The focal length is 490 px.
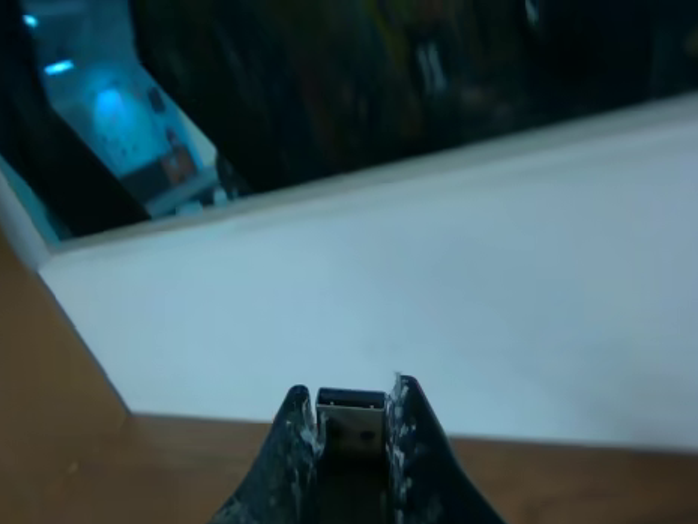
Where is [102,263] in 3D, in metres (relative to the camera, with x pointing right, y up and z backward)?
(-0.401, -0.002, -0.783)

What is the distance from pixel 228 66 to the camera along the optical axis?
1.985 feet

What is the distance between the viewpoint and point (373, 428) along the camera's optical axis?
0.273ft

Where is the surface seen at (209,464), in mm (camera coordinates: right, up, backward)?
(-229, -332, -792)

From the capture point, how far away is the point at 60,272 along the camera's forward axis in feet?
2.753

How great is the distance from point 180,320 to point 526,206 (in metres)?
0.551

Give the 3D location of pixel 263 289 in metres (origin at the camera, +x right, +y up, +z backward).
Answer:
(-0.118, -0.037, -0.671)

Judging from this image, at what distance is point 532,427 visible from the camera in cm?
60.3

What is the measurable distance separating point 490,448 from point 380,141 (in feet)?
1.375

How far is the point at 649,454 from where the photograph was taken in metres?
0.560

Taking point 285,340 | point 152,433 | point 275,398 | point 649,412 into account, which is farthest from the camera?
point 152,433

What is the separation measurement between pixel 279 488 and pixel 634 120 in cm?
48.8

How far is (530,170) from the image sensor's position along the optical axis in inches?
18.34

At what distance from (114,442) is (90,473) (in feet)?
0.250

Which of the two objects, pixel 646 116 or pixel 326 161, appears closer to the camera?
pixel 646 116

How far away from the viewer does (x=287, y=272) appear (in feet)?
2.095

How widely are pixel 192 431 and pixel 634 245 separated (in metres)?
0.772

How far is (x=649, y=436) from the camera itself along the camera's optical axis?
1.785ft

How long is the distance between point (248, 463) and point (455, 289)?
45.3 centimetres

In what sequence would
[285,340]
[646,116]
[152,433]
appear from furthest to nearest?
[152,433], [285,340], [646,116]

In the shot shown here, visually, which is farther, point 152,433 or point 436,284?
point 152,433

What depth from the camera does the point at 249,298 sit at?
68.9 centimetres
